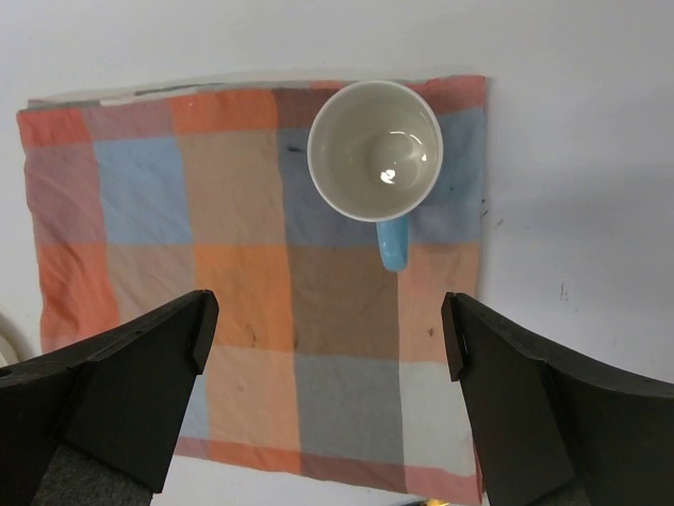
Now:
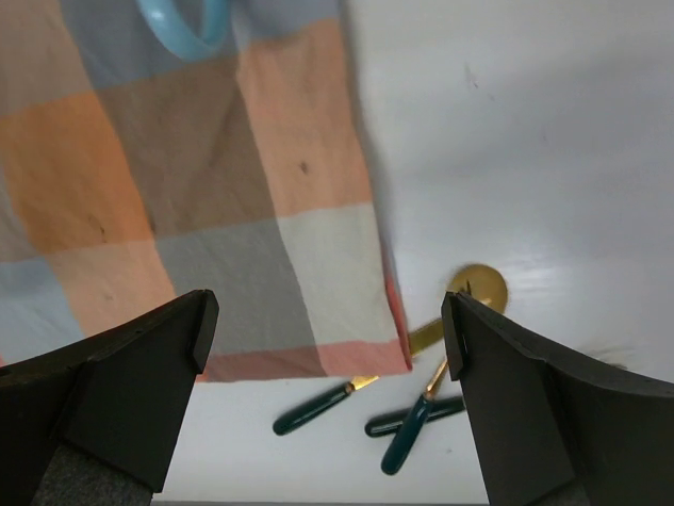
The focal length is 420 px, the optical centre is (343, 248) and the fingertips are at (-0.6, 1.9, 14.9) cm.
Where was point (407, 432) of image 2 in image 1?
out of view
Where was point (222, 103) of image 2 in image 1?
[381, 277]
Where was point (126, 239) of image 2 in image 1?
[271, 348]
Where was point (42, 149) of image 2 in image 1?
[230, 272]
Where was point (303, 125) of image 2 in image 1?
[439, 304]
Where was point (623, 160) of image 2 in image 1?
out of view
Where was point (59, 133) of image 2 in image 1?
[248, 266]
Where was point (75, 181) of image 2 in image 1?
[246, 299]
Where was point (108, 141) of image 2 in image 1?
[283, 278]
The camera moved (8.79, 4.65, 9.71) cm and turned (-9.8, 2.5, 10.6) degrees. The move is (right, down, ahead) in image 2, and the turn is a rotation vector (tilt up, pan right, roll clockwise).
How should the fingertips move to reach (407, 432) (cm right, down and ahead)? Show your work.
Same point in image 1: out of view, so can't triangulate
Estimated depth ≈ 31.3 cm
Right of the camera ≈ 4.8 cm
Down from the camera ≈ 13.9 cm
From the fingertips = (right, down, depth) - fingertips = (4.8, 13.9, 31.3) - (-0.6, 1.9, 14.9) = (5.4, 12.0, 16.4) cm
If I closed now, would that point be between the fingertips? no
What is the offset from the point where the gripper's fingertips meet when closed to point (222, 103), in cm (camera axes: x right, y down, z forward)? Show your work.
Same point in image 1: (381, 277)
Lens distortion: small
Without the rotation = (381, 277) rotated by (9.8, -2.5, -10.6) degrees = (361, 200)
Shift in x = 361 - 222 = 139 px
Pixels from centre = 361 - 343 = 18 px
Depth = (focal length × move right - pixels from centre × move ahead) / shift = (420 × 8.79 - 18 × 9.71) / 139 = (3691.8 - 174.78) / 139 = 3517.02 / 139 = 25.3 cm
Right of the camera = (x - centre x) × depth / focal length = (222 - 343) × 25.3 / 420 = -7.3 cm
Down from the camera = (y - centre y) × depth / focal length = (103 - 248) × 25.3 / 420 = -8.7 cm
From the fingertips = (right, down, depth) - fingertips = (-7.3, -8.7, 25.3) - (-0.6, 1.9, 14.9) = (-6.7, -10.6, 10.4) cm
If I closed now, would that point be between the fingertips? no
